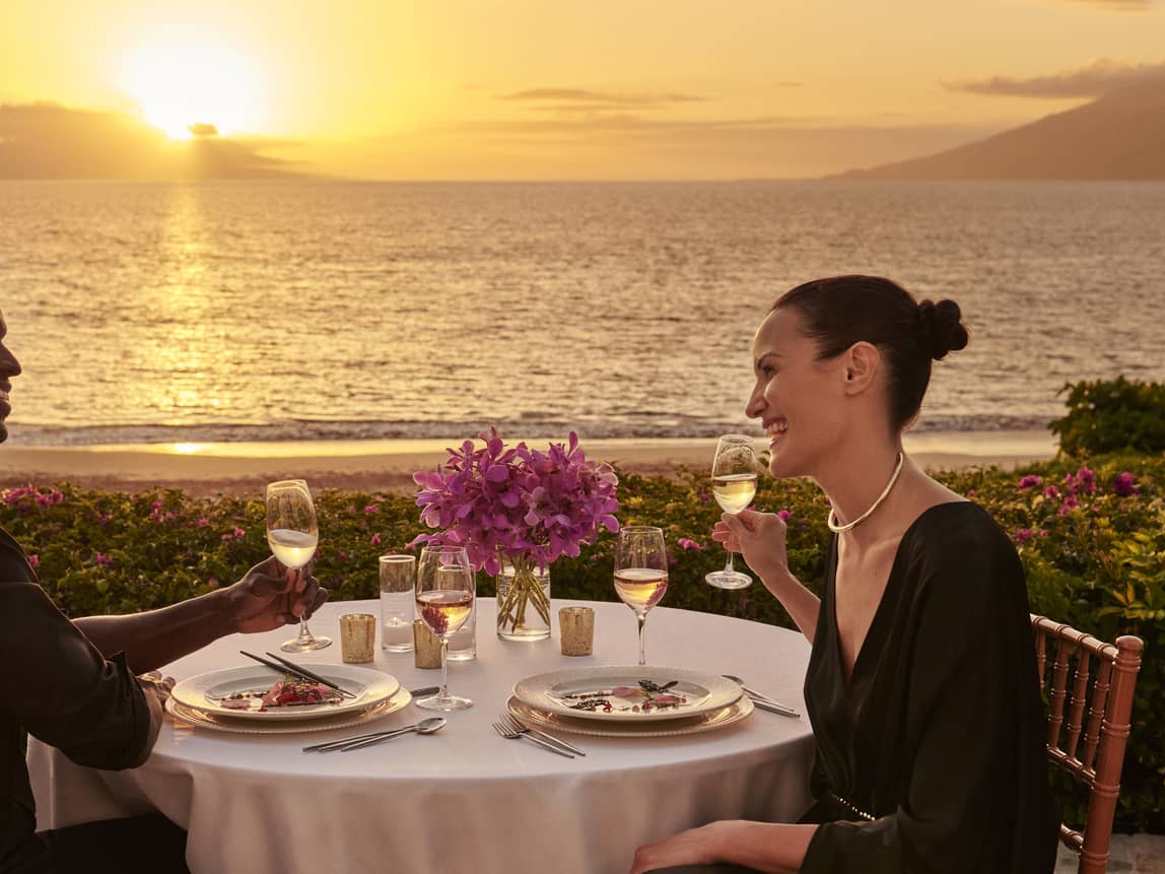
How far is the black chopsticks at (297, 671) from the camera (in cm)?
331.4
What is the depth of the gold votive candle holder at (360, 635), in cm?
362.7
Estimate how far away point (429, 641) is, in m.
3.55
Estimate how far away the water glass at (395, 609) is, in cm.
371.3
